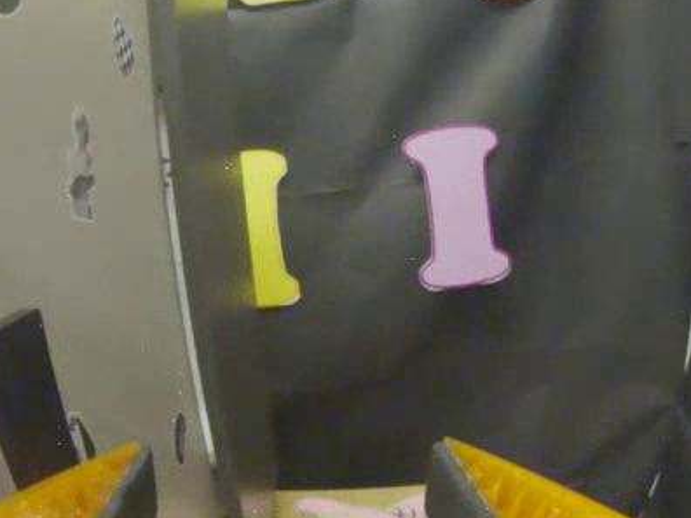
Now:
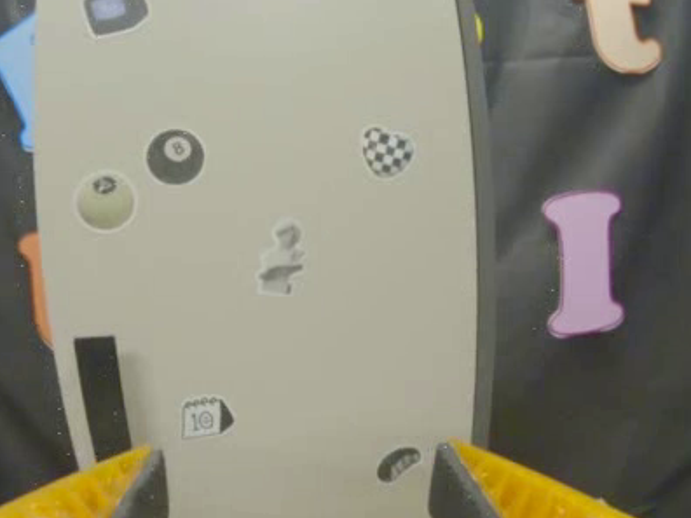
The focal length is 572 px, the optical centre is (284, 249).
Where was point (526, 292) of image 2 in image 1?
[393, 239]
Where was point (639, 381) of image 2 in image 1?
[543, 344]
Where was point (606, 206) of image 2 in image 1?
[480, 142]
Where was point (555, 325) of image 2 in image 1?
[428, 276]
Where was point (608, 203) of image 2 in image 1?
[482, 138]
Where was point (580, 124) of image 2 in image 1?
[449, 55]
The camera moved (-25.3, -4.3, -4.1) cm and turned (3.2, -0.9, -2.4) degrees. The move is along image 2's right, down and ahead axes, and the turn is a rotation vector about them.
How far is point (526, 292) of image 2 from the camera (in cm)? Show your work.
Match in image 1: (393, 239)
Lens distortion: too large to triangulate
Estimated depth ≈ 100.4 cm
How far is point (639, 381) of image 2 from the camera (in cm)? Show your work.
Match in image 1: (543, 344)
Lens distortion: too large to triangulate
Estimated depth ≈ 99.5 cm
